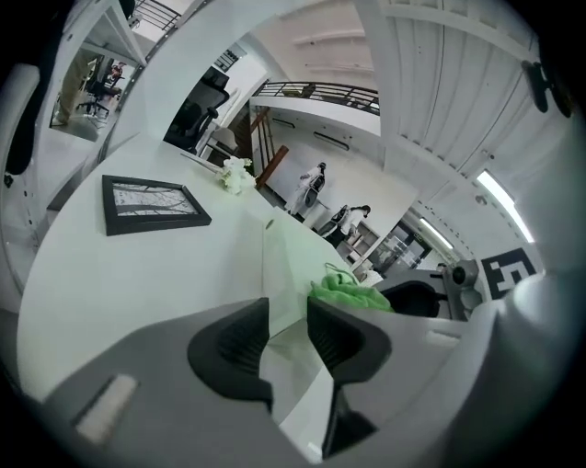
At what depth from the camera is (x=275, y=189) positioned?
14.718 ft

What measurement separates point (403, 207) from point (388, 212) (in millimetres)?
395

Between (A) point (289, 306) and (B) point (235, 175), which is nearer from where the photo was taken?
(A) point (289, 306)

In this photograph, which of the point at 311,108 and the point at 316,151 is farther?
the point at 316,151

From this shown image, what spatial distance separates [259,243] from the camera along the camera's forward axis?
0.941ft

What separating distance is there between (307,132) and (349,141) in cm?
150.7

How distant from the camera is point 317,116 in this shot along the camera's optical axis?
2667 millimetres

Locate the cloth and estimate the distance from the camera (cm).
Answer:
(347,294), 13.0 cm

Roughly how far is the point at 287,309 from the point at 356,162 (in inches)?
163.11

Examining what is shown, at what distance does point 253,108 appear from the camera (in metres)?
3.914

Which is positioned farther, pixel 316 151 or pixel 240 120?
pixel 316 151

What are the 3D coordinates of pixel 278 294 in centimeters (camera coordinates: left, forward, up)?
(1.7, 15.8, -7.3)

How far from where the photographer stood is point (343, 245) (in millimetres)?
3196

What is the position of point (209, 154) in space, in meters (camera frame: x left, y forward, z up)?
(1.491, 2.024, 1.433)

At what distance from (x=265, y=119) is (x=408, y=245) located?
21.894 feet

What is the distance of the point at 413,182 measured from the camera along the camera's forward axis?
2608mm

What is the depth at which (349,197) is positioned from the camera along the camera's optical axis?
339.8cm

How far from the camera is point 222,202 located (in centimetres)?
31.7
